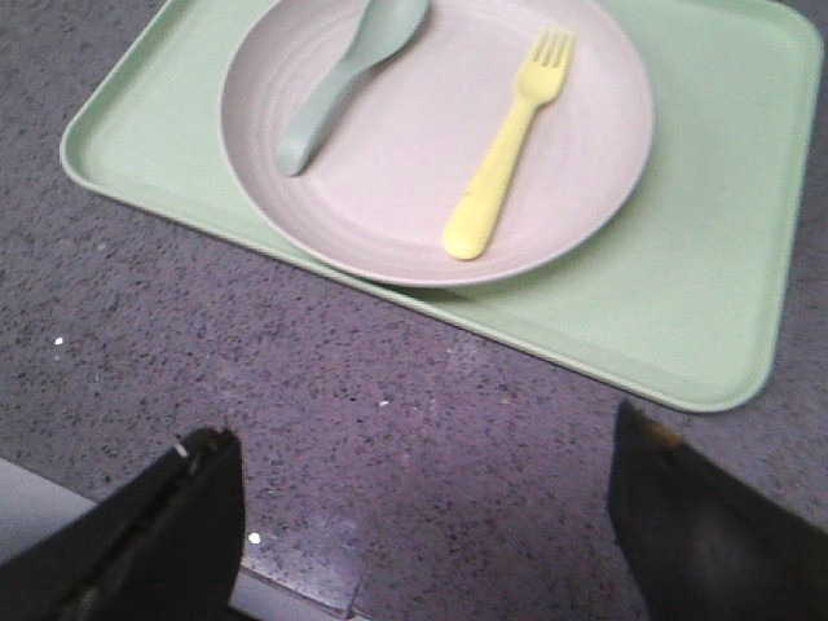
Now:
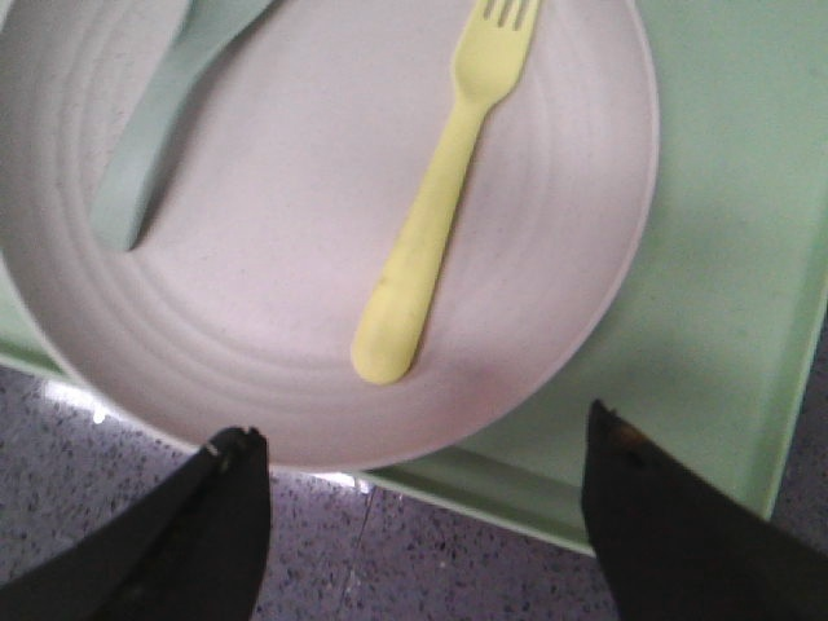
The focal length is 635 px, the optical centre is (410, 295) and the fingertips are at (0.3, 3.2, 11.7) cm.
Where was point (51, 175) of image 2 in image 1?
[253, 129]
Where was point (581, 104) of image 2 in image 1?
[601, 110]
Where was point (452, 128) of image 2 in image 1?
[513, 114]
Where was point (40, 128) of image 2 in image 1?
[251, 104]
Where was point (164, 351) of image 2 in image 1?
[316, 232]
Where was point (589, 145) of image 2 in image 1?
[607, 131]
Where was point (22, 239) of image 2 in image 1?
[237, 157]
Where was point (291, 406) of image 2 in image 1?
[399, 267]
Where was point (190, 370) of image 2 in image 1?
[333, 245]
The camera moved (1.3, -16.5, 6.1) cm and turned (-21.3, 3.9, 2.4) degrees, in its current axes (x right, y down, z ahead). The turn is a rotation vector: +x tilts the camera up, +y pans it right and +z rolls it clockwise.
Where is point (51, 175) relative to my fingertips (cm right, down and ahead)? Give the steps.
In image 1: (253, 129)
Lens distortion: small
With the camera's turn undone = (253, 129) rotated by (21.3, -3.9, -2.4) degrees = (156, -163)
Parallax in y = -163 - 175 = -338 px
Pixels from centre = -163 - 295 = -458 px
Depth = (focal length * move down - pixels from centre * move ahead) / parallax = (635 * (-16.5) - (-458) * 6.1) / (-338) = (-10477.5 - (-2793.8)) / (-338) = -7683.7 / (-338) = 22.7 cm
Right of the camera ≈ -12.6 cm
Down from the camera ≈ -4.3 cm
From the fingertips = (right, down, depth) - fingertips = (-12.6, -4.3, 22.7) - (0.3, 3.2, 11.7) = (-12.9, -7.5, 11.0) cm
Is that point where the fingertips would close? no
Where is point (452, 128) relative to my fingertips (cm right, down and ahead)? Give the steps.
In image 1: (513, 114)
Lens distortion: small
With the camera's turn undone = (513, 114) rotated by (21.3, -3.9, -2.4) degrees = (470, -188)
Parallax in y = -188 - 128 = -316 px
Pixels from centre = -188 - 295 = -483 px
Depth = (focal length * move down - pixels from centre * move ahead) / parallax = (635 * (-16.5) - (-483) * 6.1) / (-316) = (-10477.5 - (-2946.3)) / (-316) = -7531.2 / (-316) = 23.8 cm
Right of the camera = (x - centre x) * depth / focal length = (452 - 410) * 23.8 / 635 = 1.6 cm
Down from the camera = (y - centre y) * depth / focal length = (128 - 295) * 23.8 / 635 = -6.3 cm
From the fingertips = (right, down, depth) - fingertips = (1.6, -6.3, 23.8) - (0.3, 3.2, 11.7) = (1.3, -9.5, 12.1) cm
Is that point where the fingertips would close? no
